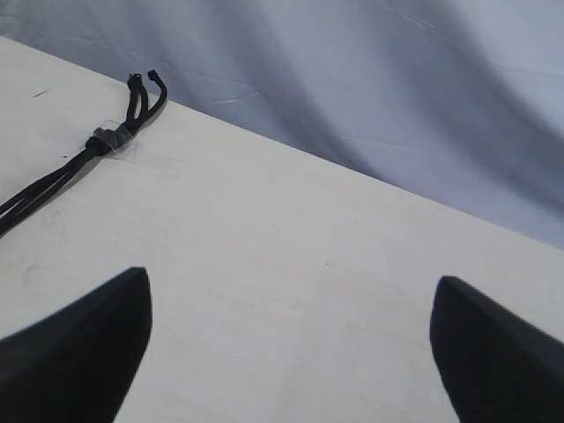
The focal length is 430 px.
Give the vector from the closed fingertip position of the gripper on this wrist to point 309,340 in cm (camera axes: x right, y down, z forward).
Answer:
(2.3, 9.2, 25.5)

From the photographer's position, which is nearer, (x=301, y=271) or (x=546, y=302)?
(x=301, y=271)

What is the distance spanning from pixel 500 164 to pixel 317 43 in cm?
38.7

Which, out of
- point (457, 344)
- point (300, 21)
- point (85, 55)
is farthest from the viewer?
point (85, 55)

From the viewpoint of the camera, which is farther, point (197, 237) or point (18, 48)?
point (18, 48)

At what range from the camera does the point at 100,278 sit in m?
0.373

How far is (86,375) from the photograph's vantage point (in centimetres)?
8.6

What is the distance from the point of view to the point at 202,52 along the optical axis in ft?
2.840

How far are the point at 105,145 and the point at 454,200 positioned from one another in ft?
2.159

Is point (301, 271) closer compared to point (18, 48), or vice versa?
point (301, 271)

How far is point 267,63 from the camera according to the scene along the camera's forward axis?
820 millimetres

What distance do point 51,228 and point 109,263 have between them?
6.4 centimetres

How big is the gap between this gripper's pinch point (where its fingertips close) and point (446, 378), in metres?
0.043

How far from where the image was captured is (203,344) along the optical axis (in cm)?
35.4

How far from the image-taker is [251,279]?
40.3cm

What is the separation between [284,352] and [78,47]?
2.940ft

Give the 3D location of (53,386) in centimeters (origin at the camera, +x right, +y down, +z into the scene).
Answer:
(-3.8, 3.2, 7.3)

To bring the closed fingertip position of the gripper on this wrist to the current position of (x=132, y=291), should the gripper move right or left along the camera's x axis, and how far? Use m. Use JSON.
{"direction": "left", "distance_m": 0.038}

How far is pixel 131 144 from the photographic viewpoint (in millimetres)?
486

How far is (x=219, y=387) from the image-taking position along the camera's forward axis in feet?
1.099

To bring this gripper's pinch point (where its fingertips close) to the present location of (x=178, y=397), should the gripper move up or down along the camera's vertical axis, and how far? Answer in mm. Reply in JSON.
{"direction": "down", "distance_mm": 117}

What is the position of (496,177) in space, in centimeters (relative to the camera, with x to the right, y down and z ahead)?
(39.2, -3.0, 79.8)

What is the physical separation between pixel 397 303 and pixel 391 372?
0.069 m

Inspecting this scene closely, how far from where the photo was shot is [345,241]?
45.7 cm

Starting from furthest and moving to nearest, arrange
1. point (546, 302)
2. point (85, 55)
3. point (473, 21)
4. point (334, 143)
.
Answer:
point (85, 55)
point (334, 143)
point (473, 21)
point (546, 302)

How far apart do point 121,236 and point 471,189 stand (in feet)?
2.172

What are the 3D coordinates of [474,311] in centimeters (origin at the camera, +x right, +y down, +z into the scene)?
(4.3, 2.6, 9.7)
